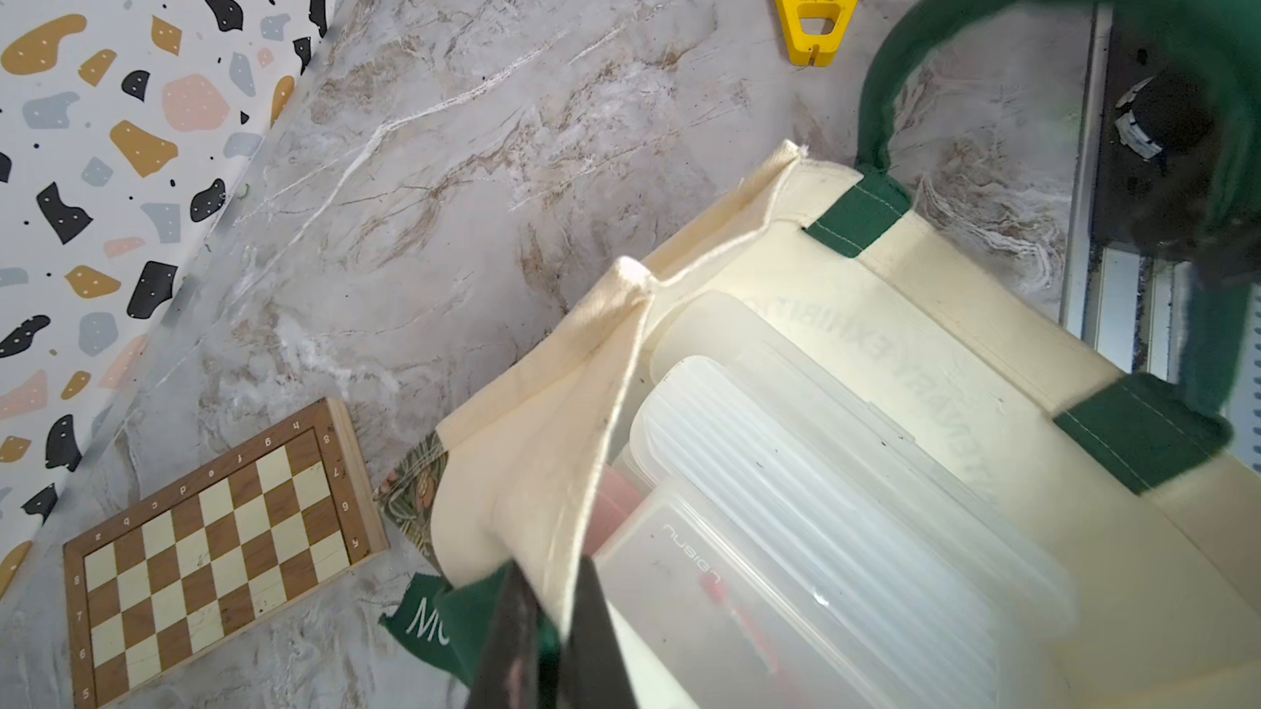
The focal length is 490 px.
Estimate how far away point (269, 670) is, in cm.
36.1
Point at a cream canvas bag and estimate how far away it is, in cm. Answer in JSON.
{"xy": [890, 274], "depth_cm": 24.8}
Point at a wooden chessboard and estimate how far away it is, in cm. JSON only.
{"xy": [217, 555], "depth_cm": 36.2}
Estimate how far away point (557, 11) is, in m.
0.515
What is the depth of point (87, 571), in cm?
37.4
